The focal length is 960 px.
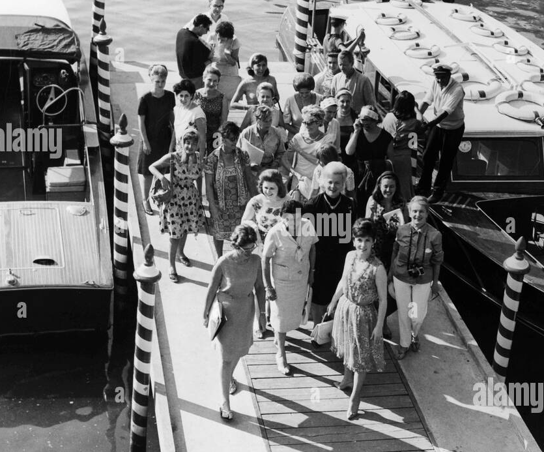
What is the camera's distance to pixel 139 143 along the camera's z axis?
46.5 feet

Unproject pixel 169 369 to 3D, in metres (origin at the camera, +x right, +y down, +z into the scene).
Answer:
(-1.00, 1.40, 9.42)

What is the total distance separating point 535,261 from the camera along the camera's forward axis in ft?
36.7

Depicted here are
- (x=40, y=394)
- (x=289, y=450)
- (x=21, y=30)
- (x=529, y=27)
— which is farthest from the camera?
(x=529, y=27)

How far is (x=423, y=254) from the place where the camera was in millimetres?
9205

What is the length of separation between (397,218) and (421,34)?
20.5 ft

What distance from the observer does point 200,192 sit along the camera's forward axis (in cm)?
1085

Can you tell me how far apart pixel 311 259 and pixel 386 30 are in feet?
23.5

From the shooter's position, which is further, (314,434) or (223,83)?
(223,83)

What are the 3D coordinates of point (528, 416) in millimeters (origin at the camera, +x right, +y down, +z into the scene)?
(2964, 2203, 10968)

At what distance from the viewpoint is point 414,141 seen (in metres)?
12.2

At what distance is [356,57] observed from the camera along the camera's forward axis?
1480cm

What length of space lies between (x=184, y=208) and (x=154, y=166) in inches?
22.2

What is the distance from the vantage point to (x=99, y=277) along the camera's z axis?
10.9 meters

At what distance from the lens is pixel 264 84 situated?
11.1 meters

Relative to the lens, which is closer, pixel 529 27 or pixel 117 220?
pixel 117 220

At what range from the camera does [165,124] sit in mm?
11733

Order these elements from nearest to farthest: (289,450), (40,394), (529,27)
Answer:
(289,450)
(40,394)
(529,27)

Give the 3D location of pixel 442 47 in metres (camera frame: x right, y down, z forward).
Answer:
(2.55, -2.68, 14.42)

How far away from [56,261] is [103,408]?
5.65 ft

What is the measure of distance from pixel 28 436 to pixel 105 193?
459 centimetres

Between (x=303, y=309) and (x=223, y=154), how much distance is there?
191 centimetres
